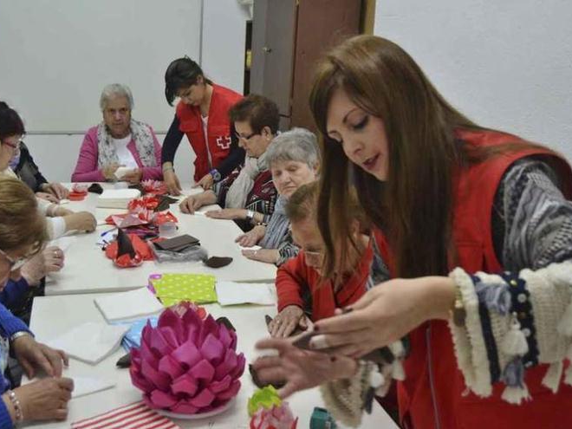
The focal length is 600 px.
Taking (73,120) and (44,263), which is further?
(73,120)

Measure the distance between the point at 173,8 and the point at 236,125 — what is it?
9.26 feet

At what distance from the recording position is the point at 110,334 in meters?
1.79

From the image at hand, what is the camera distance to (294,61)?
4.51 m

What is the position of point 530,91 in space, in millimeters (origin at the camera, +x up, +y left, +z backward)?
(425, -844, -2115)

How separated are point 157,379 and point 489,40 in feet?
5.81

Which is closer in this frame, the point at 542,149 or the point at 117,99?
the point at 542,149

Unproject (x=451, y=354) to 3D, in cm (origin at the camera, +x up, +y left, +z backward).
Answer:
(-26, -31, -113)

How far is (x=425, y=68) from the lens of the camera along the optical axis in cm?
276

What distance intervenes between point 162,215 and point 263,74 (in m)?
2.59

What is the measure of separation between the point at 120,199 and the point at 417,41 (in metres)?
1.86

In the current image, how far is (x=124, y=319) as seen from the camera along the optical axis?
1.96m

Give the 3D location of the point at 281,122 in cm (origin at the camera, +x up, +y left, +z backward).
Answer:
(73, 4, -477)

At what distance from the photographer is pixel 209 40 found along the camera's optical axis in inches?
228

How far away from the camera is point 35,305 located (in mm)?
2060

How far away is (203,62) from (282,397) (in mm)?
5144

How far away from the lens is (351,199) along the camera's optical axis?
138cm

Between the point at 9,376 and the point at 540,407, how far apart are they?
50.7 inches

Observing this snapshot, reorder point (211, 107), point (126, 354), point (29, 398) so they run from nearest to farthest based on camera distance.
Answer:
1. point (29, 398)
2. point (126, 354)
3. point (211, 107)

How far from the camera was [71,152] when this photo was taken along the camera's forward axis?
5.69 metres

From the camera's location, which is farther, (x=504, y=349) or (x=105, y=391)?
(x=105, y=391)

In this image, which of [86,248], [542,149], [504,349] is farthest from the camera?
[86,248]

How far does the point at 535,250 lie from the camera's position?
3.09 feet
